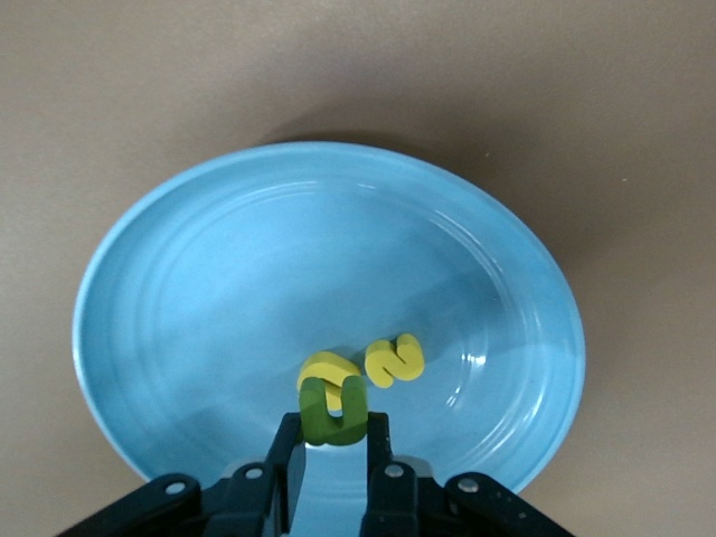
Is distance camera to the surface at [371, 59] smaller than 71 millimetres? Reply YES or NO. NO.
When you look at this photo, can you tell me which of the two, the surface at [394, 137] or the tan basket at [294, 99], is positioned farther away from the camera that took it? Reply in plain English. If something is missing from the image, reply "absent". absent
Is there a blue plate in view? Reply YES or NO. YES.
